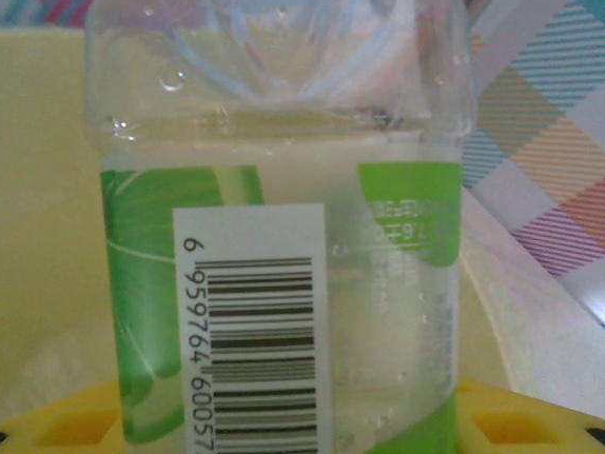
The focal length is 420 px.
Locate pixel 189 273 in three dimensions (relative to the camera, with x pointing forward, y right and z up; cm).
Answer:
(5.6, -1.5, -0.6)

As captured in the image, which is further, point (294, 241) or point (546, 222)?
point (546, 222)

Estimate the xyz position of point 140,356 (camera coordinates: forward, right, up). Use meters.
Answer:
(0.056, -0.022, -0.018)

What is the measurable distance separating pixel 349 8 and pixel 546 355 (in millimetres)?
587

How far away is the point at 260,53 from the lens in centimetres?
6.6

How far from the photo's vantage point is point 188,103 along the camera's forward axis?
0.06 meters

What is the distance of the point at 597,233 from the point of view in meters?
0.53

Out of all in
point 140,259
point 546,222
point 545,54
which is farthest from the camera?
point 546,222

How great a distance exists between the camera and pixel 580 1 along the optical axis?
1.397ft

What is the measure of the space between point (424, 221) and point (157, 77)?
1.82 inches

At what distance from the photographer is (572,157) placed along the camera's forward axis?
50.6 centimetres

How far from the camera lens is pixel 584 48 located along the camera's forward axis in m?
0.44

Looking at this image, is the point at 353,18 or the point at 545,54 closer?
the point at 353,18

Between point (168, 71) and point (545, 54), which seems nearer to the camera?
point (168, 71)

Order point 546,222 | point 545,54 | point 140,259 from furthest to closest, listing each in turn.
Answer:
1. point 546,222
2. point 545,54
3. point 140,259

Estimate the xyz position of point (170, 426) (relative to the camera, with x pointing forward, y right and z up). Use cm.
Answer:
(5.4, -1.8, -2.7)

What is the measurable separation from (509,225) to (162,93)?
0.64 meters

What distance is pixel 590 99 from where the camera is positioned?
46.3 cm

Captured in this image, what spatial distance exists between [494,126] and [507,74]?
70 millimetres

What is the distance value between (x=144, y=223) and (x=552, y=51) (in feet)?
1.77

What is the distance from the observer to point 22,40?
14.5 cm

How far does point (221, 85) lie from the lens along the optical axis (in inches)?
2.46

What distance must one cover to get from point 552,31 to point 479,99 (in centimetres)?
11.1
